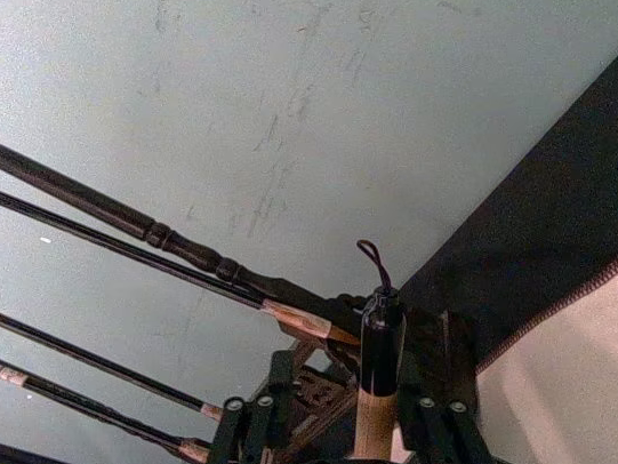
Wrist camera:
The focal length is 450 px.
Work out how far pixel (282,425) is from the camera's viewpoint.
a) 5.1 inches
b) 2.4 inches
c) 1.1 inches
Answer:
a)
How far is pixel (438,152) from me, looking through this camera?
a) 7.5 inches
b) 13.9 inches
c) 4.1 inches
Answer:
b)
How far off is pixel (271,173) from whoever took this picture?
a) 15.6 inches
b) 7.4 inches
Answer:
a)
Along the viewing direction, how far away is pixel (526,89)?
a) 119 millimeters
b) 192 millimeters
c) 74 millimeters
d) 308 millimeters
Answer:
d)
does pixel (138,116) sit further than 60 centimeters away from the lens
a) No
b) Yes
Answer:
a)
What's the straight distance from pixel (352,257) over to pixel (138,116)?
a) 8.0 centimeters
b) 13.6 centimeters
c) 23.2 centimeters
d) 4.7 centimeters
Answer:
c)
